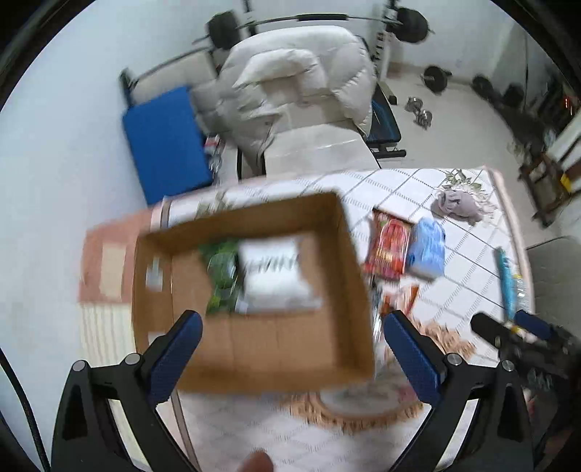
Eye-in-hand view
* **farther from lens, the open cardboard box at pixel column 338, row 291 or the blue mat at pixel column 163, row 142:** the blue mat
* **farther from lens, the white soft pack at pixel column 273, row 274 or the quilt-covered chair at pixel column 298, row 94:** the quilt-covered chair
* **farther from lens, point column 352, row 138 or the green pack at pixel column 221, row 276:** point column 352, row 138
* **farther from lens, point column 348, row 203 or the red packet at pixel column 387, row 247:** point column 348, row 203
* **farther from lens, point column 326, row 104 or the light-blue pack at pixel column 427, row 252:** point column 326, row 104
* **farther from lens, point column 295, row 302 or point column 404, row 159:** point column 404, row 159
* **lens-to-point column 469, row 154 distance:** 117.3 cm
